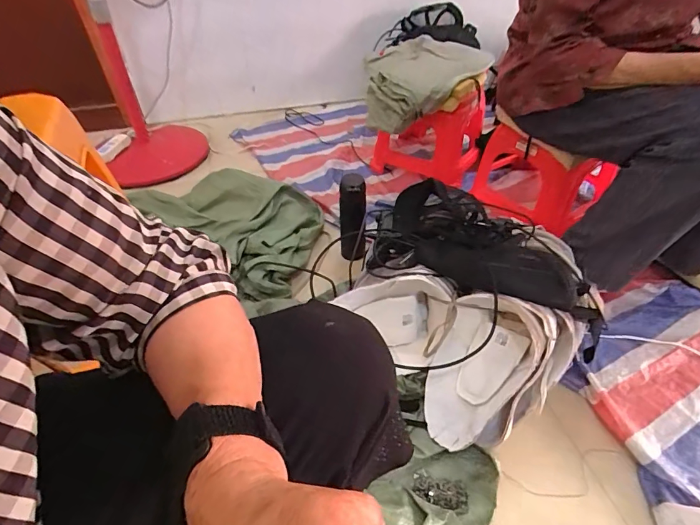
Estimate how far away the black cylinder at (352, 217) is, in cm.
102.5
